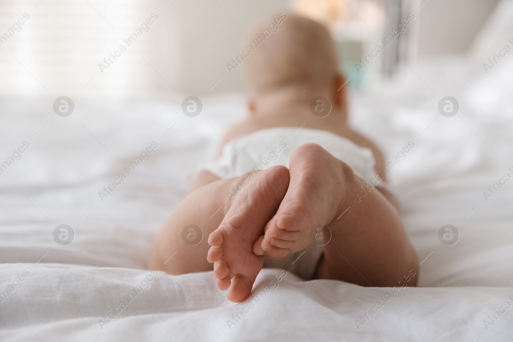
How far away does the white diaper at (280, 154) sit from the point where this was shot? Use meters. 0.621 metres.
